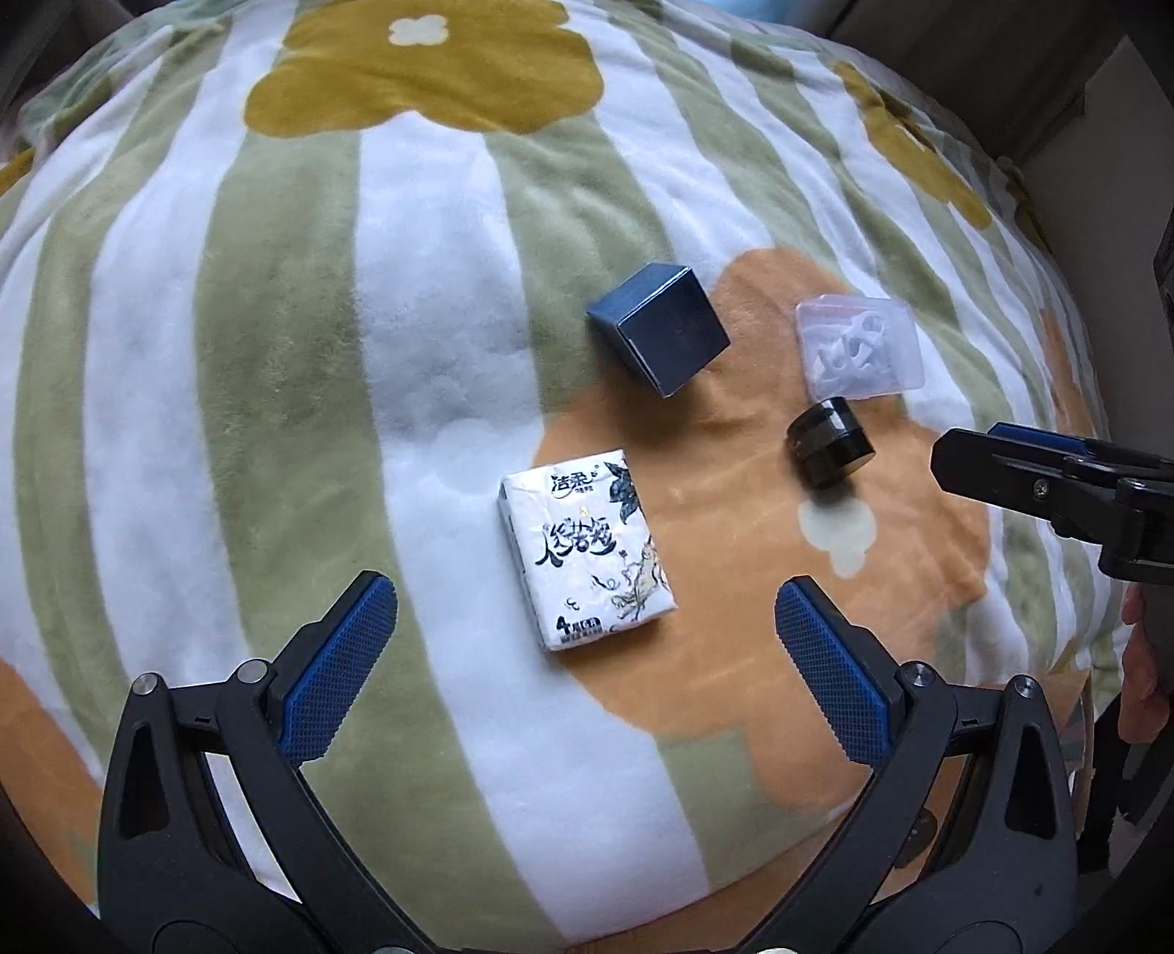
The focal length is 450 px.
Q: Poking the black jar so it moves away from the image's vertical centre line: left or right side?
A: left
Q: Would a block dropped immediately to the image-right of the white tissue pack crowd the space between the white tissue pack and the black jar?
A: yes
